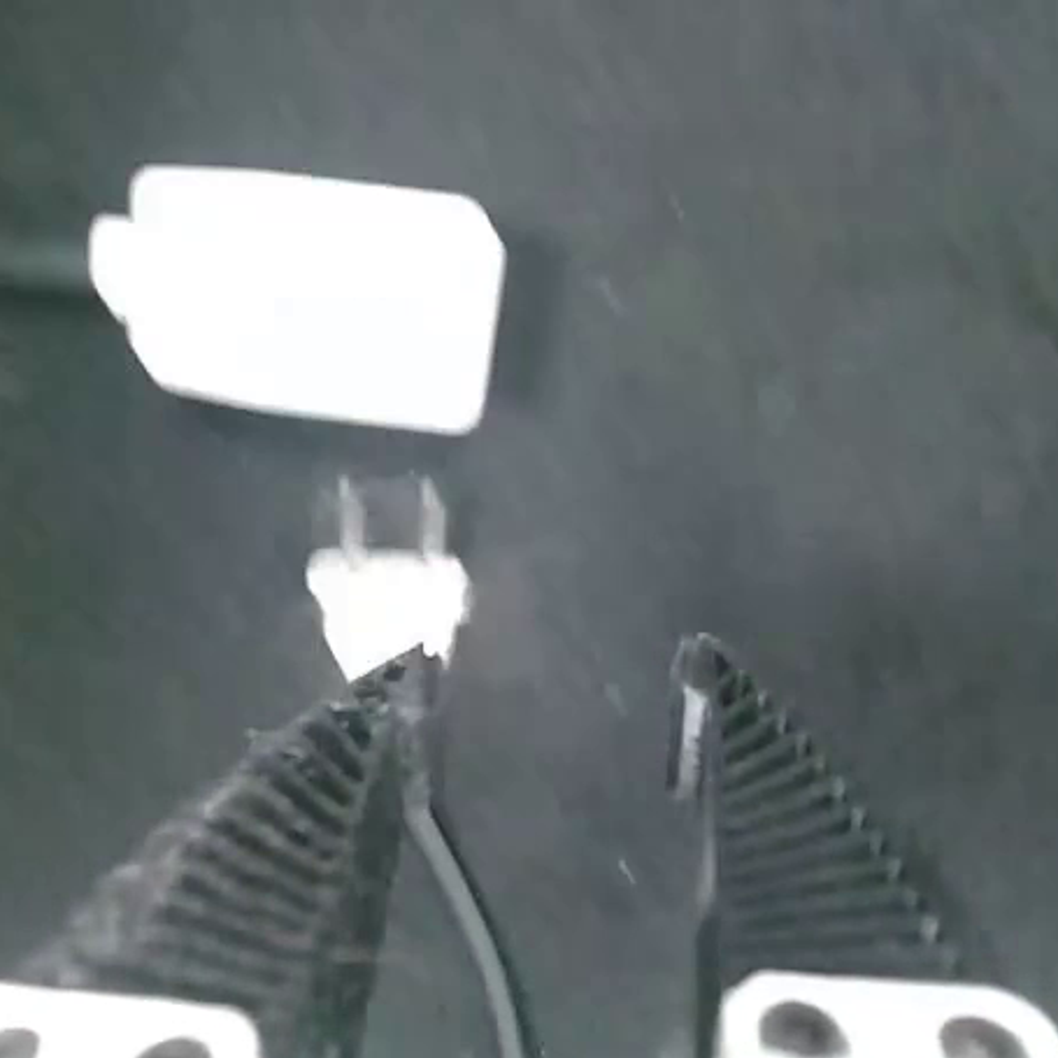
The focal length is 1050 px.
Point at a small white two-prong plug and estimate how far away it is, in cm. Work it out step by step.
Location: (389, 596)
Endpoints: (307, 586), (453, 557)
Apparent size = sqrt((453 - 307)^2 + (586 - 557)^2) = 149 px
True size: about 2.5 cm
Distance from the camera = focal length * true size / apparent size = 1050 * 2.5 / 149 = 17.6 cm
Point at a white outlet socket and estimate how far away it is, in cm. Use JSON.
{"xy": [305, 301], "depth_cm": 14.7}
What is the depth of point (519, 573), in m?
0.177
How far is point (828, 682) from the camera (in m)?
0.183
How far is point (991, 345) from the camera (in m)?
0.166
